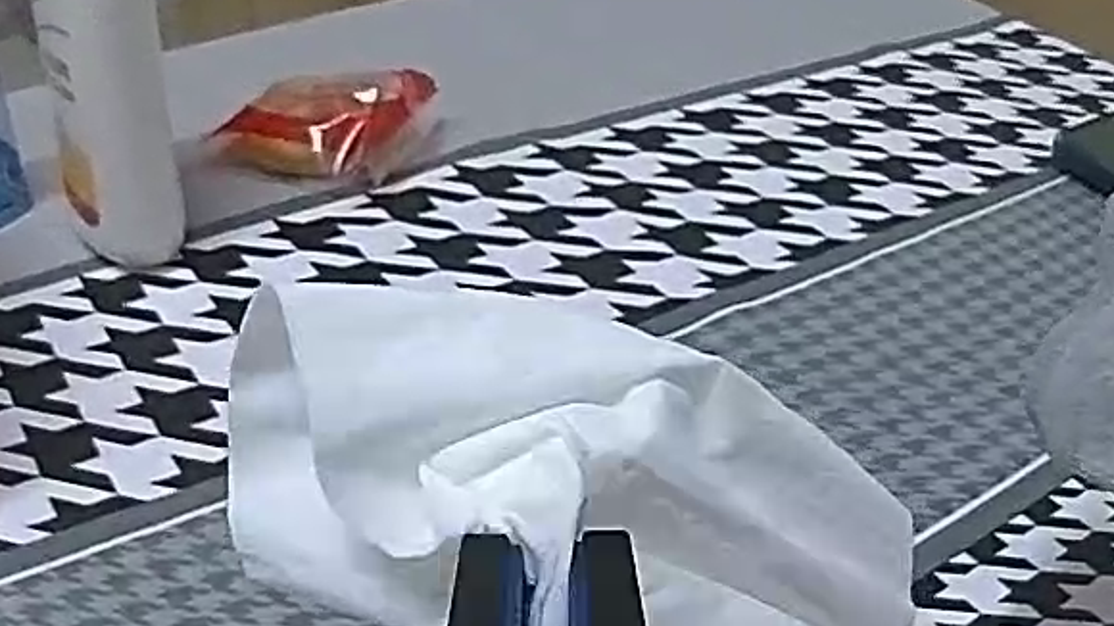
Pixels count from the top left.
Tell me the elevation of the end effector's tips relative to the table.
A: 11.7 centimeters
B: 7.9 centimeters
A
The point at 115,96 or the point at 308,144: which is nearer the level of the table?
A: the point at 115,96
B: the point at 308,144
B
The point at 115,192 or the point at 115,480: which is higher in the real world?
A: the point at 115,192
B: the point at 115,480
A
